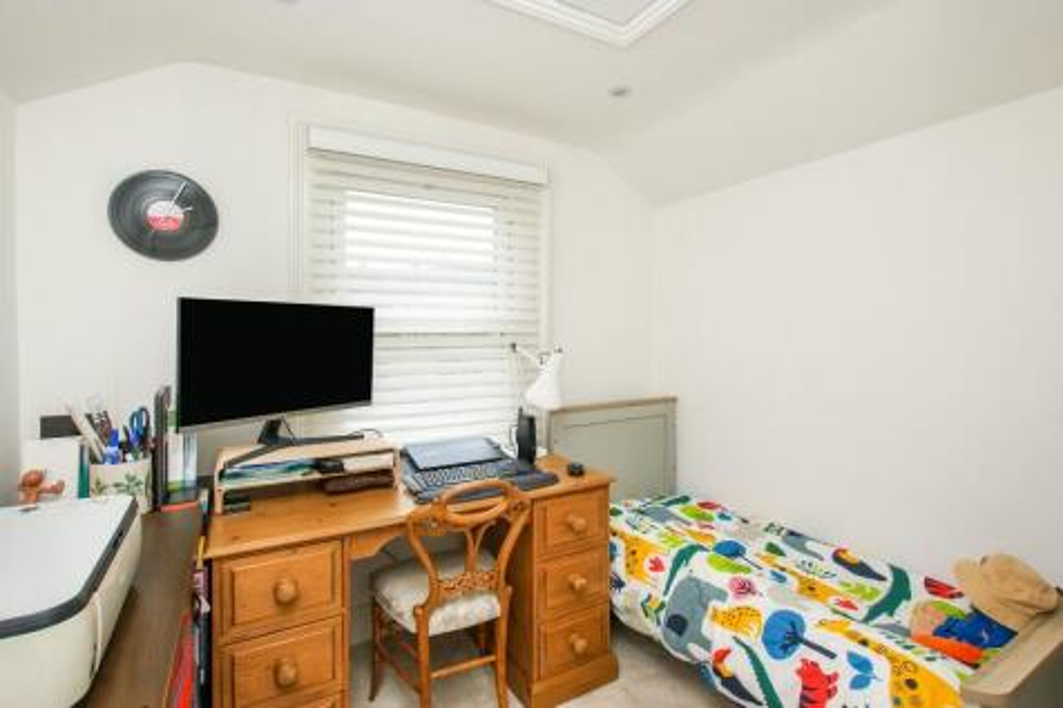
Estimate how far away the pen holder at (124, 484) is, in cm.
136.0
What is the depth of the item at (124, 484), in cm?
136.0
